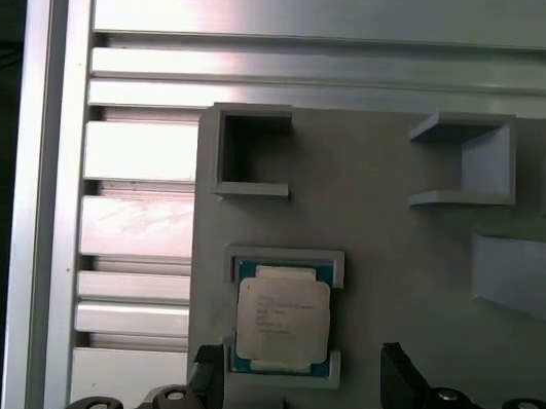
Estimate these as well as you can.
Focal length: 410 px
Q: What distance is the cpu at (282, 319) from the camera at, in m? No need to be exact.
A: 0.19 m
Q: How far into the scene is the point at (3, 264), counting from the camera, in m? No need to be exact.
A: 1.08 m
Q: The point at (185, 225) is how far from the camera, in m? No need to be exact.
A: 0.22 m
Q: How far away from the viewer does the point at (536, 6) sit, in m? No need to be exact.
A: 0.21 m
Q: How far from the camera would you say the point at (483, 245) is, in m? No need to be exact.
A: 0.20 m
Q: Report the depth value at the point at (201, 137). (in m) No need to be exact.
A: 0.21 m
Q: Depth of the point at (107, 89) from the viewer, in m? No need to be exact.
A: 0.22 m
